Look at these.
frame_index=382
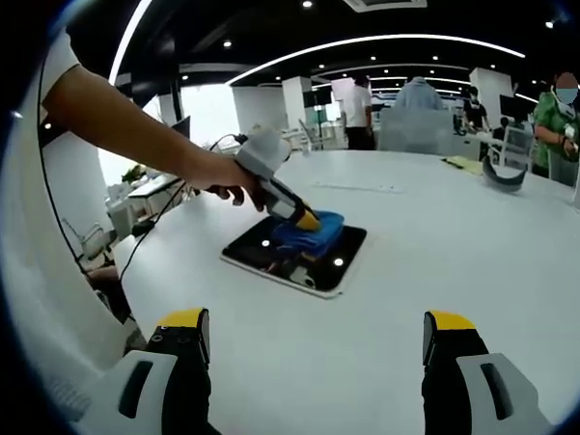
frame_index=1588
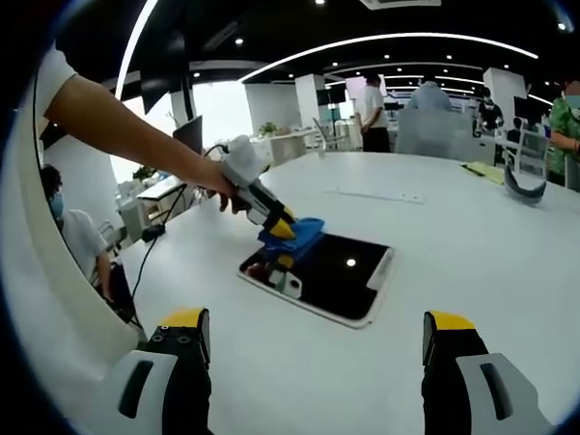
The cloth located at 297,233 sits 38.2 centimetres from the camera.
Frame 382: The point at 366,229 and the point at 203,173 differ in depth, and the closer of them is the point at 203,173.
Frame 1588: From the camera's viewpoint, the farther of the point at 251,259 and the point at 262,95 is the point at 262,95.
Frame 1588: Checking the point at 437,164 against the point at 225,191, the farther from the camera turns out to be the point at 437,164.
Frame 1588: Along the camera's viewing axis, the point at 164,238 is 53.8 centimetres out.
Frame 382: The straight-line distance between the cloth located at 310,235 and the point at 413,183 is 39.5 centimetres.
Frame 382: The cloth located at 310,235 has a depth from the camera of 33.2 centimetres.
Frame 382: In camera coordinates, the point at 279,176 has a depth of 81.1 centimetres.
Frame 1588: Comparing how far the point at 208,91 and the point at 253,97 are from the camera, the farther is the point at 253,97.
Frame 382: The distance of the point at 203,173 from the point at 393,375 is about 33.1 centimetres.
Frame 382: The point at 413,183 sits 51.2 centimetres from the camera.
